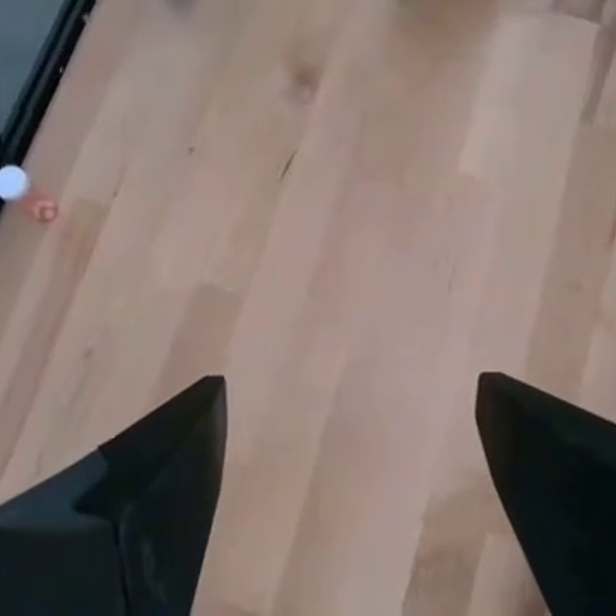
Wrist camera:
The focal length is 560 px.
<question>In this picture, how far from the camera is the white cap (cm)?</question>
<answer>It's about 43.3cm away.</answer>
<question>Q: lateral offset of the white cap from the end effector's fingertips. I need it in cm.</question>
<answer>24.1cm left to line up with the white cap.</answer>
